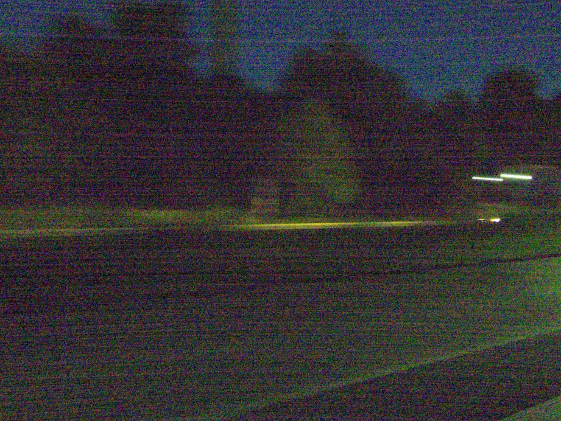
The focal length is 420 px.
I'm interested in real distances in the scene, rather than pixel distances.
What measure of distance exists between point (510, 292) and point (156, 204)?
2223 cm

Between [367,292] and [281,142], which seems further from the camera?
[281,142]

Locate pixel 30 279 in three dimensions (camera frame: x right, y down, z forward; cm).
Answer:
(-181, 48, 319)

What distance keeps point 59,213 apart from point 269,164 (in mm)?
12414

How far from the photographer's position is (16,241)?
3641 mm

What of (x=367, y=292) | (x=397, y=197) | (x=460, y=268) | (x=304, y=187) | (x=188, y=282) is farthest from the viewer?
(x=397, y=197)

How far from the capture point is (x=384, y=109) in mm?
32288

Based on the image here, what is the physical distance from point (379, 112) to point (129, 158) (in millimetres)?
19212

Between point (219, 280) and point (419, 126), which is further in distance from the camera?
point (419, 126)

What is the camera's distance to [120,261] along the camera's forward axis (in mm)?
3455

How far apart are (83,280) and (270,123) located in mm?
31219

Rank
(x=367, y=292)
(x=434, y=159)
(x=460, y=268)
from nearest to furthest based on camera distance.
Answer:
(x=367, y=292), (x=460, y=268), (x=434, y=159)

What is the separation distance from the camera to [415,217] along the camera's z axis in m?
31.6

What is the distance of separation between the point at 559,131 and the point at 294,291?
2275 inches

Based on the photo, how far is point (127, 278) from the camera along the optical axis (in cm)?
326

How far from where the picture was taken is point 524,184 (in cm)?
2444

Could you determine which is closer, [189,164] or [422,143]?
[189,164]

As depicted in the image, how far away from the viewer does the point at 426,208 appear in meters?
34.4

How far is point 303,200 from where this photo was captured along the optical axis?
2764 cm

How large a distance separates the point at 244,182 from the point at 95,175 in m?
9.39

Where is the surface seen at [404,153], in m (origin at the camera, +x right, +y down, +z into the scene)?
(10.65, -4.71, 35.05)

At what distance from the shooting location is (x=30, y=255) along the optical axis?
129 inches

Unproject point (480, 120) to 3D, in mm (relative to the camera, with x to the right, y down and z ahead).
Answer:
(21848, -9443, 43992)
